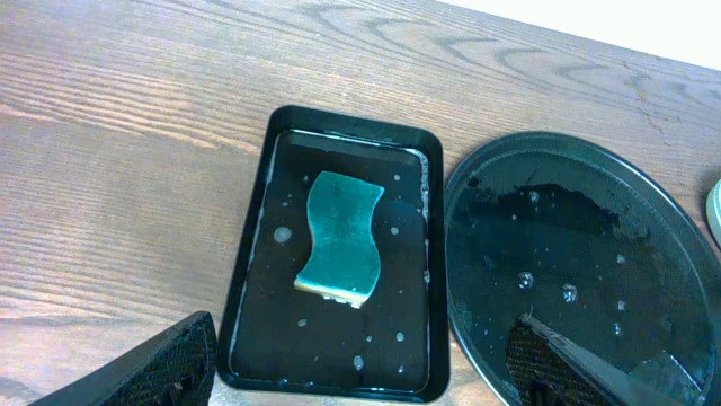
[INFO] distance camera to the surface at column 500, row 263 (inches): 15.3
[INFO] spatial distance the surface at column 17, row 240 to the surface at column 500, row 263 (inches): 17.7
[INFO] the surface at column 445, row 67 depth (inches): 20.3
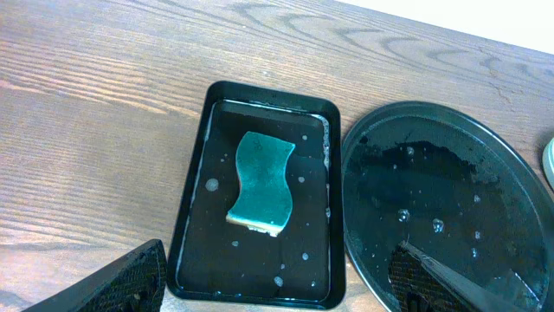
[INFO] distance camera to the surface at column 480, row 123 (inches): 18.7
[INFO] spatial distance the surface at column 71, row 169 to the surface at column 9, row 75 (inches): 6.6
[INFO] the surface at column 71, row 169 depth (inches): 12.9
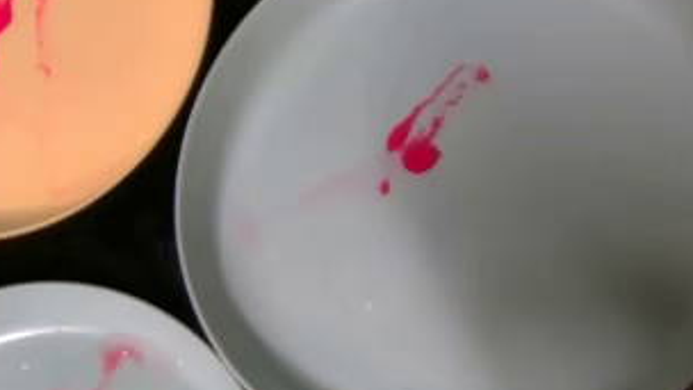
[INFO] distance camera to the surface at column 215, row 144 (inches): 10.4
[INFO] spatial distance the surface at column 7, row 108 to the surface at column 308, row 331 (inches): 6.1
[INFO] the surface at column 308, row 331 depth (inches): 9.7
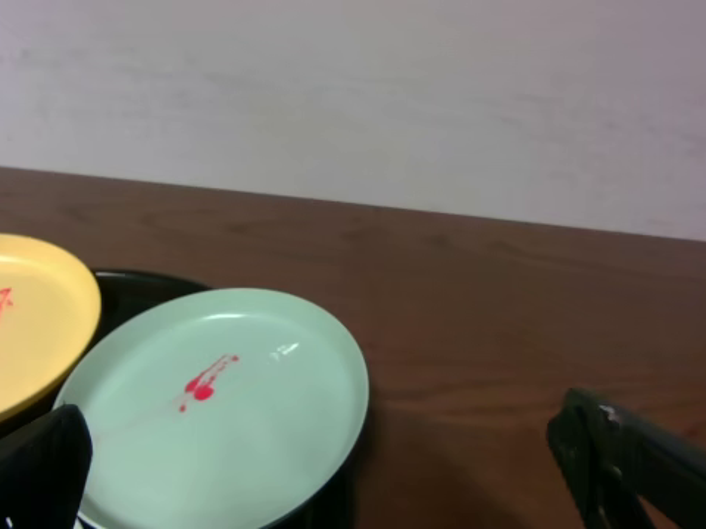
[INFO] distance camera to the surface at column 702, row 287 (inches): 20.9
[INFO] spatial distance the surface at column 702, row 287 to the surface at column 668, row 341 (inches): 5.5
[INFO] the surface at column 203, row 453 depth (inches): 10.2
